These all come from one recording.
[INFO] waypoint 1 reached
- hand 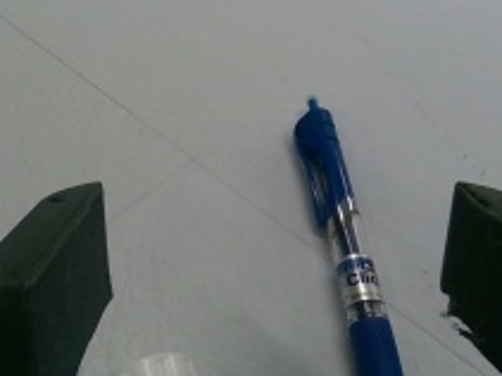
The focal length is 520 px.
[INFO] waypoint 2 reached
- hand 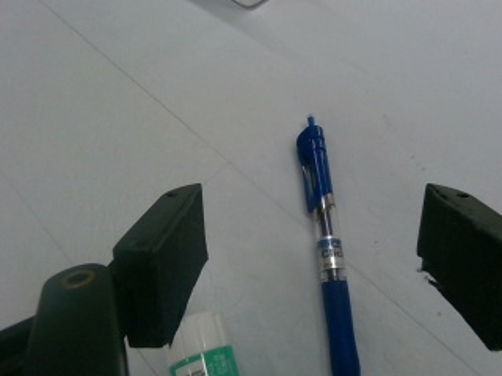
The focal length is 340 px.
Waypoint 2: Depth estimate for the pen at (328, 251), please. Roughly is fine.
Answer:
16 cm or so.
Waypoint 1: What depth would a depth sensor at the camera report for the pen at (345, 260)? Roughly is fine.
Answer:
16 cm from the camera.
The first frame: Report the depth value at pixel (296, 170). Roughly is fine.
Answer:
Roughly 19 cm.
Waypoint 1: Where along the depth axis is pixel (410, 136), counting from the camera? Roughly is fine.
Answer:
I'd say 21 cm.
